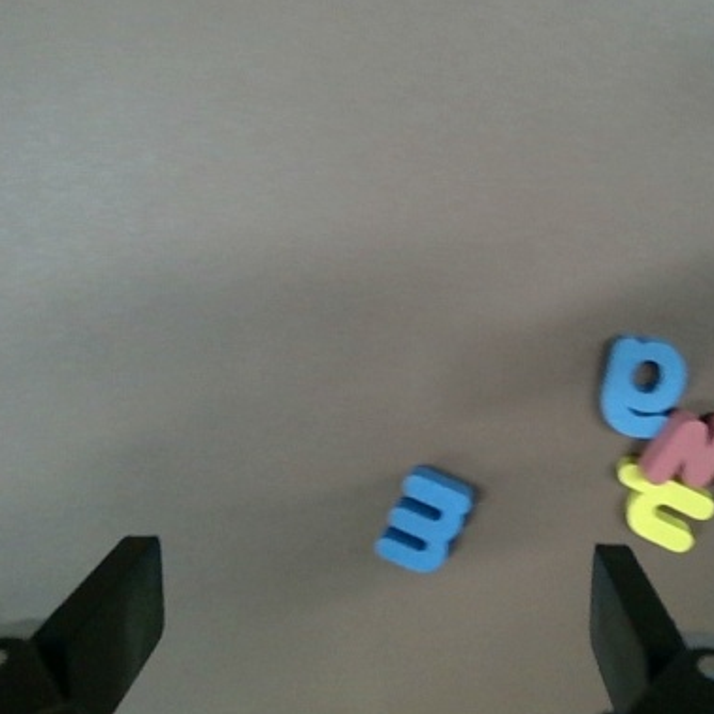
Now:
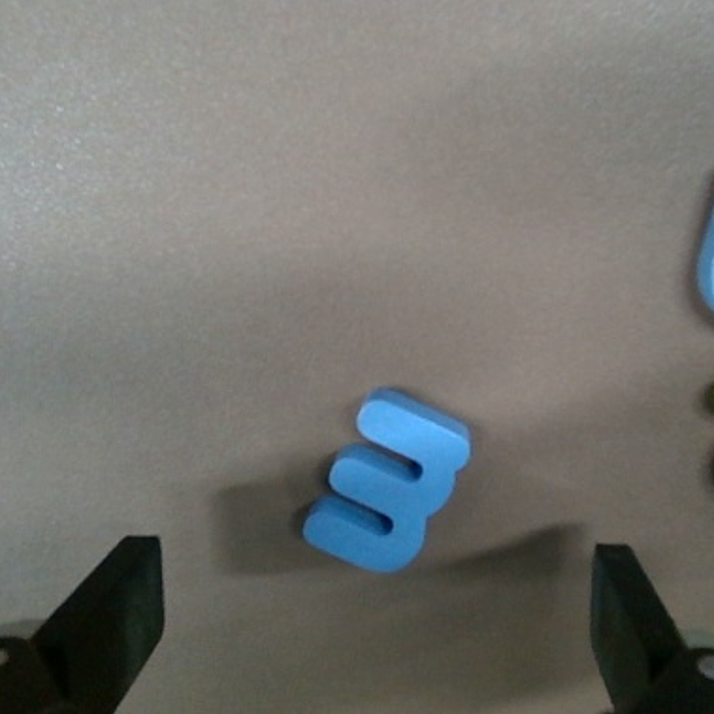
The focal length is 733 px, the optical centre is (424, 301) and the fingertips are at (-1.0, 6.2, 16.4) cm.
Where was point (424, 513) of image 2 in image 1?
[445, 538]
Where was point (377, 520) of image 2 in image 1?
[417, 542]
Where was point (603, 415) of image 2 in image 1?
[551, 482]
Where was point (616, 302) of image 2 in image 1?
[553, 418]
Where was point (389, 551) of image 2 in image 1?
[424, 559]
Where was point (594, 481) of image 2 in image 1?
[548, 521]
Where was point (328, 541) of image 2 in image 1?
[388, 554]
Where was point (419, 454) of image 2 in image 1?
[440, 505]
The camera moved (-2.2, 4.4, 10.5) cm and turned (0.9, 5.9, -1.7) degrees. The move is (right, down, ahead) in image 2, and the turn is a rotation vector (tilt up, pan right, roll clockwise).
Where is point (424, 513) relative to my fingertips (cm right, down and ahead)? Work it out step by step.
Match in image 1: (445, 538)
Lens distortion: small
With the camera's turn undone = (445, 538) rotated by (-0.9, -5.9, 1.7) degrees = (362, 551)
Shift in x = 362 - 424 = -62 px
Pixels from centre = 362 - 424 = -62 px
Depth = (focal length * move right - pixels from centre * move ahead) / shift = (733 * (-2.2) - (-62) * 10.5) / (-62) = (-1612.6 - (-651)) / (-62) = -961.6 / (-62) = 15.5 cm
Right of the camera = (x - centre x) * depth / focal length = (424 - 424) * 15.5 / 733 = 0.0 cm
Down from the camera = (y - centre y) * depth / focal length = (513 - 301) * 15.5 / 733 = 4.5 cm
From the fingertips = (right, down, depth) - fingertips = (0.0, 4.5, 15.5) - (-1.0, 6.2, 16.4) = (1.0, -1.7, -0.9) cm
Between the fingers? maybe
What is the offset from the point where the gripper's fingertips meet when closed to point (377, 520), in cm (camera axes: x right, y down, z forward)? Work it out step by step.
Match in image 1: (417, 542)
Lens distortion: small
With the camera's turn undone = (417, 542) rotated by (-0.9, -5.9, 1.7) degrees = (334, 555)
Shift in x = 334 - 377 = -43 px
Pixels from centre = 334 - 424 = -90 px
Depth = (focal length * move right - pixels from centre * move ahead) / shift = (733 * (-2.2) - (-90) * 10.5) / (-43) = (-1612.6 - (-945)) / (-43) = -667.6 / (-43) = 15.5 cm
Right of the camera = (x - centre x) * depth / focal length = (377 - 424) * 15.5 / 733 = -1.0 cm
Down from the camera = (y - centre y) * depth / focal length = (520 - 301) * 15.5 / 733 = 4.6 cm
From the fingertips = (right, down, depth) - fingertips = (-1.0, 4.6, 15.5) - (-1.0, 6.2, 16.4) = (0.0, -1.6, -0.9) cm
Between the fingers? maybe
